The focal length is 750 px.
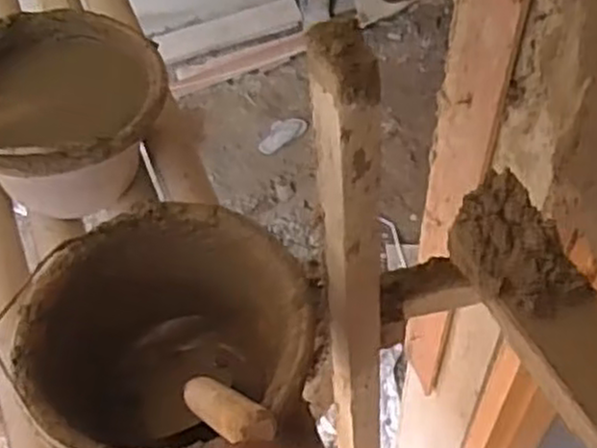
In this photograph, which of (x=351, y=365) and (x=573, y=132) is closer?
(x=573, y=132)

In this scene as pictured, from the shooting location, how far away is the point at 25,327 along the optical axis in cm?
64.4

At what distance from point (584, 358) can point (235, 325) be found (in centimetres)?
39.0

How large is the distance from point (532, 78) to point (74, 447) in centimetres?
53.2

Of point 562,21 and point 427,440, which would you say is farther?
point 427,440

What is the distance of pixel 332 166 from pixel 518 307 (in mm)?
194

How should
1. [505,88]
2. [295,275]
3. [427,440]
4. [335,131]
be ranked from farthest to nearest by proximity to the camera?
[427,440]
[505,88]
[295,275]
[335,131]

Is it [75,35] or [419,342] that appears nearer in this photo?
[75,35]

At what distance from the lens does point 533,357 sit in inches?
19.02

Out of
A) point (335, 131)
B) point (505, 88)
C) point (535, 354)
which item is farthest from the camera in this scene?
point (505, 88)

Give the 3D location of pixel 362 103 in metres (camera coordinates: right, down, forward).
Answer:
(0.048, -0.091, 0.563)

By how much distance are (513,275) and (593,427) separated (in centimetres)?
10.7

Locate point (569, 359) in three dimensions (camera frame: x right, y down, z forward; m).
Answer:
(0.165, 0.082, 0.465)

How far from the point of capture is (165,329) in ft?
2.611

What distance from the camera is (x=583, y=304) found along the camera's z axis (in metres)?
0.490

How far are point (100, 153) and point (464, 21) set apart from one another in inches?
16.00

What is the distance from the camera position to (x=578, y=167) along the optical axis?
0.687 metres

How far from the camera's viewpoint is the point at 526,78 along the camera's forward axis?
2.418 feet

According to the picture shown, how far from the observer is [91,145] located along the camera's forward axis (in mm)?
769

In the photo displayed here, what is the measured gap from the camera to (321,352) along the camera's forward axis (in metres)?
0.885

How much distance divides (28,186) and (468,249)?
552 millimetres

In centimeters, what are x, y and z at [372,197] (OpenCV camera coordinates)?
(6.2, -2.2, 62.8)

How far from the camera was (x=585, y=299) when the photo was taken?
0.491 metres
